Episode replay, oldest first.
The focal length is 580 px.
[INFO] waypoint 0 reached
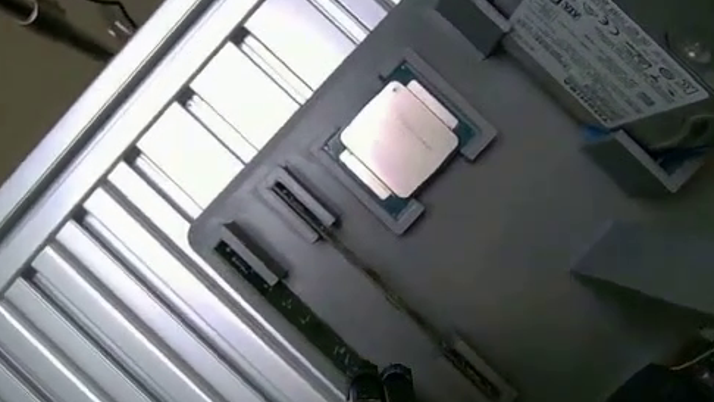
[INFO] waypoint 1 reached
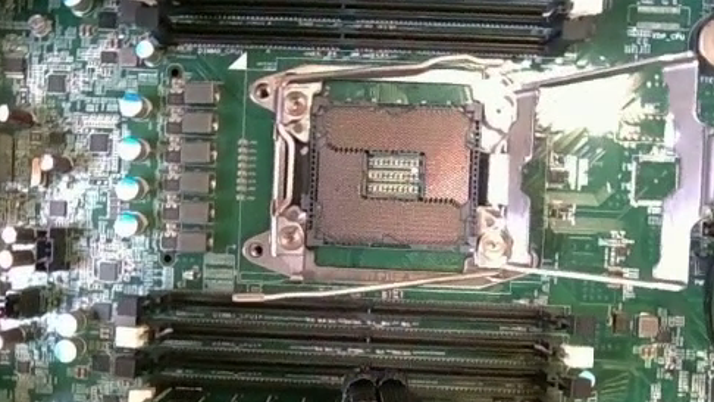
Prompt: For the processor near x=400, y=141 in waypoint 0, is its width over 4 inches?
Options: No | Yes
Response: No

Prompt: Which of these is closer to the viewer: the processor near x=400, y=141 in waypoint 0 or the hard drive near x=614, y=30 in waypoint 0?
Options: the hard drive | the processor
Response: the hard drive

